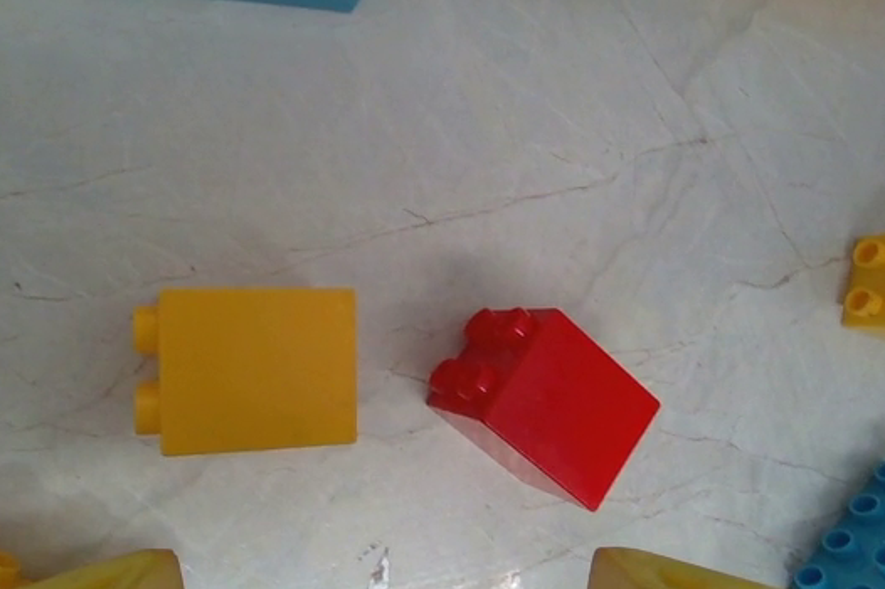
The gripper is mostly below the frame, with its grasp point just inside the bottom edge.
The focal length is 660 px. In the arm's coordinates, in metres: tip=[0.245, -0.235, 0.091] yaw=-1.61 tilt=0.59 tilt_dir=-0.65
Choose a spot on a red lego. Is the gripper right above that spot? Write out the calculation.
Red lego: pixel (544, 404)
Where the gripper would land: (274, 486)
Offset right in the picture: about 0.053 m
Offset up in the picture: about 0.021 m
Picture right, in the arm's axes = (cos(yaw), sin(yaw)) = (cos(-1.61), sin(-1.61)) = (-0.039, -0.999)
Picture up, in the arm's axes = (-sin(yaw), cos(yaw)) = (0.999, -0.039)
Move = offset right * picture right + offset up * picture up = 0.053 * (-0.039, -0.999) + 0.021 * (0.999, -0.039) = (0.019, -0.054) m
Goal = tip + move = (0.245, -0.235) + (0.019, -0.054) = (0.264, -0.289) m
Distance to move = sqrt(0.019^2 + (-0.054)^2) = 0.057 m
Lined up (within 0.02 m)? 0.057 >= 0.02, so no
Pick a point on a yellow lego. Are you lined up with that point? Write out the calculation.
Yellow lego: pixel (254, 371)
Where the gripper would land: (274, 486)
Offset right in the picture: about -0.011 m
Offset up in the picture: about 0.030 m
Picture right, in the arm's axes = (cos(yaw), sin(yaw)) = (cos(-1.61), sin(-1.61)) = (-0.039, -0.999)
Picture up, in the arm's axes = (-sin(yaw), cos(yaw)) = (0.999, -0.039)
Move = offset right * picture right + offset up * picture up = -0.011 * (-0.039, -0.999) + 0.030 * (0.999, -0.039) = (0.030, 0.010) m
Goal = tip + move = (0.245, -0.235) + (0.030, 0.010) = (0.275, -0.225) m
Distance to move = sqrt(0.030^2 + 0.010^2) = 0.032 m
Lined up (within 0.02 m)? 0.032 >= 0.02, so no
